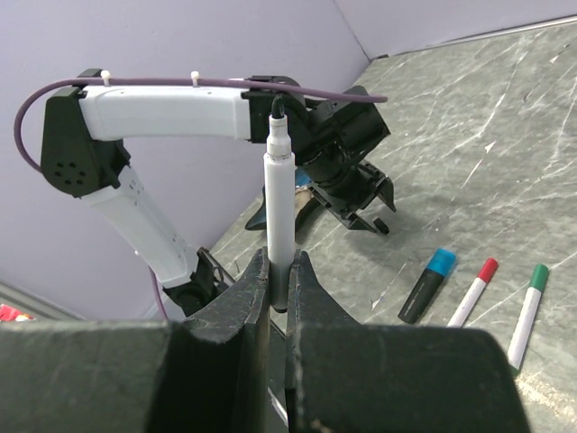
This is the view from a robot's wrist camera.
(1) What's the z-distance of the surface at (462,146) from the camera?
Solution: 57.5 centimeters.
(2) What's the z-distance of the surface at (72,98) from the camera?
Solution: 35.9 centimeters.
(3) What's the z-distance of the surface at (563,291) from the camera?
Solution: 35.7 centimeters.
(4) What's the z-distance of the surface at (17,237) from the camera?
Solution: 69.9 centimeters.
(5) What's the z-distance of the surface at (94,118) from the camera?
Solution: 37.7 centimeters.
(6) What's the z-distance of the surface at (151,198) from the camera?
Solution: 50.1 centimeters.
